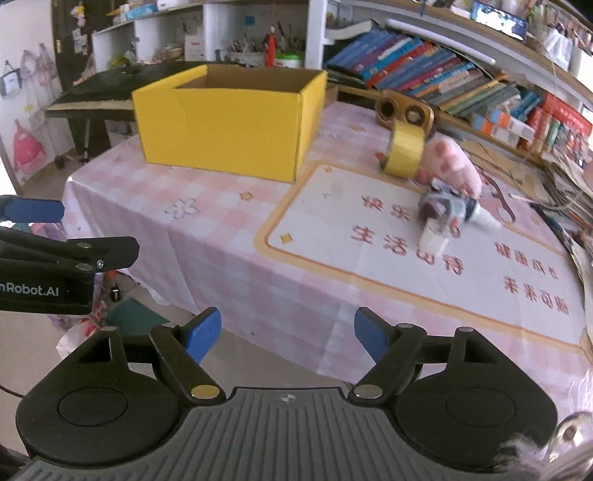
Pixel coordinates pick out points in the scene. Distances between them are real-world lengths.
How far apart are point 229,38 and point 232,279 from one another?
0.98 metres

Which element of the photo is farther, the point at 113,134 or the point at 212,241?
the point at 113,134

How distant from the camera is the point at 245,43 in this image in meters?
0.79

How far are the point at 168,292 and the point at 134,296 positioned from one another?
806 millimetres

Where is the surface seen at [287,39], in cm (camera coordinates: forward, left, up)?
(75.6, -0.7, 70.8)

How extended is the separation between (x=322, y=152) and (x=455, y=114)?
19.58 inches

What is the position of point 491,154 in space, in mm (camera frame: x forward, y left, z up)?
(509, -497, 224)

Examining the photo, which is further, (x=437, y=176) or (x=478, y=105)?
(x=478, y=105)

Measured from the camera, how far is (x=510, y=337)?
0.20 m

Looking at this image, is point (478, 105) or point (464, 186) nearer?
point (464, 186)

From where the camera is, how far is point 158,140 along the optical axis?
34.2cm

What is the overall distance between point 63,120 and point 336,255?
2700 mm

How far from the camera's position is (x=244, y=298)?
295 mm

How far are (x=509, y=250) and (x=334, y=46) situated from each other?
69.7 centimetres

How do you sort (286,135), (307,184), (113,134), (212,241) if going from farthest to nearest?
(113,134), (307,184), (286,135), (212,241)

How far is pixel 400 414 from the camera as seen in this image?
46 mm

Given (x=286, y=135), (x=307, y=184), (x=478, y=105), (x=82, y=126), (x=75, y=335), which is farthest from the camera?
(x=82, y=126)

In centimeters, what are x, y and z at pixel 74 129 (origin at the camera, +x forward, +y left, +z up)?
(173.9, 184.5, 102.4)

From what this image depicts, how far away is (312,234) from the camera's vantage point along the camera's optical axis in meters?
0.28

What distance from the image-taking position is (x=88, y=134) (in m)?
1.02

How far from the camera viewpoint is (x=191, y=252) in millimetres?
287

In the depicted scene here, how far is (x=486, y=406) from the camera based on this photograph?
0.137 ft

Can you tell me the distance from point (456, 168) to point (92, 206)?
1.768 ft
